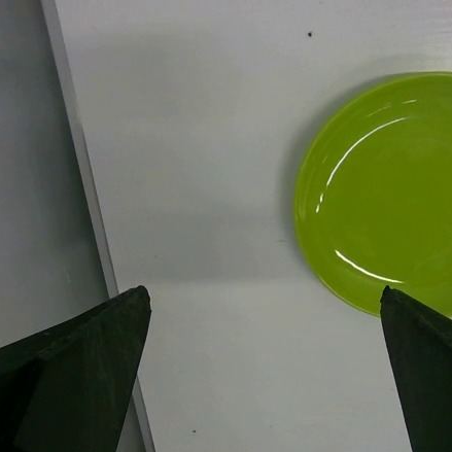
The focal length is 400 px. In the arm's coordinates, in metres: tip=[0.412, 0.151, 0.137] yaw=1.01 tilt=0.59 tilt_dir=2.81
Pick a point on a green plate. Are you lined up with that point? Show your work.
Green plate: at (427, 189)
Spot straight below the gripper: (295, 226)
Gap right in the image ≈ 0.079 m
Gap up in the image ≈ 0.023 m
Image right, in the arm's axes = (cos(yaw), sin(yaw)) = (cos(1.01), sin(1.01)) = (0.532, 0.847)
Image up, in the arm's axes = (-sin(yaw), cos(yaw)) = (-0.847, 0.532)
Move = gap right · image right + gap up · image up = 0.079 · (0.532, 0.847) + 0.023 · (-0.847, 0.532) = (0.023, 0.079) m
Target = tip + move = (0.412, 0.151) + (0.023, 0.079) = (0.435, 0.230) m
Distance to move = √(0.023² + 0.079²) = 0.082 m
Lined up (within 0.02 m)? 0.082 ≥ 0.02, so no
